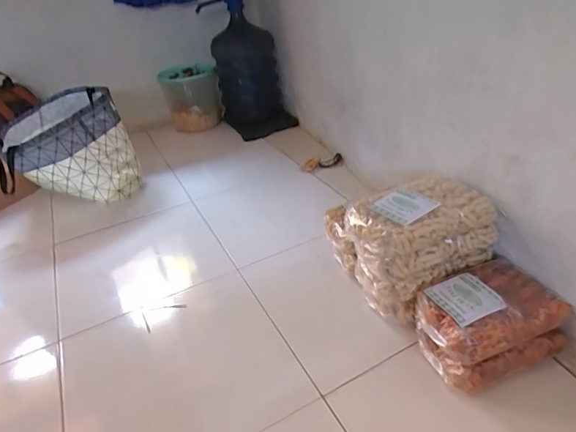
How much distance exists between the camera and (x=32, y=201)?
1.40 m

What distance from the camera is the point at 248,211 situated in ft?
4.85

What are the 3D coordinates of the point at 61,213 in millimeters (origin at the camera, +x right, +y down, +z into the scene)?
(-761, -9, 1423)

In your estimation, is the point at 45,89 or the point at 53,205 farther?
the point at 45,89

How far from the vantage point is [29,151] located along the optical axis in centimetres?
122.9

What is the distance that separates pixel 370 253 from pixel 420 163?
347 millimetres

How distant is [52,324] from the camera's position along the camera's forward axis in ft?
5.28

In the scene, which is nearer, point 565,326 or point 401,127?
point 565,326

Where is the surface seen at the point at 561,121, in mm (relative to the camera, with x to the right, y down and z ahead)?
(418, -143, 601)

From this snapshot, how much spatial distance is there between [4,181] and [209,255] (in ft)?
2.20

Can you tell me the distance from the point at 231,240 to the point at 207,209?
142 millimetres

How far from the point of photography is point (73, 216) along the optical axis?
1427mm

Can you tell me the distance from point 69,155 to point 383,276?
101.6cm

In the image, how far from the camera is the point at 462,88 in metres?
0.81

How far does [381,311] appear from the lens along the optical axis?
81.9 cm

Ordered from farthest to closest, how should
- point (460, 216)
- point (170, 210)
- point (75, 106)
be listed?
point (75, 106), point (170, 210), point (460, 216)

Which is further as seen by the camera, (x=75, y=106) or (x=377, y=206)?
(x=75, y=106)

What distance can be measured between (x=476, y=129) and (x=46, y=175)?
1.21m

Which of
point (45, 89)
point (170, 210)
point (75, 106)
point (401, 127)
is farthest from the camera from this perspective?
point (45, 89)

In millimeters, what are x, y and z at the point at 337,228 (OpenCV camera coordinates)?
(115, 28, 926)

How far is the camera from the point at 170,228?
4.618 ft

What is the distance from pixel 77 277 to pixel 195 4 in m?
1.09

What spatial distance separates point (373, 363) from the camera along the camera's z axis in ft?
2.44
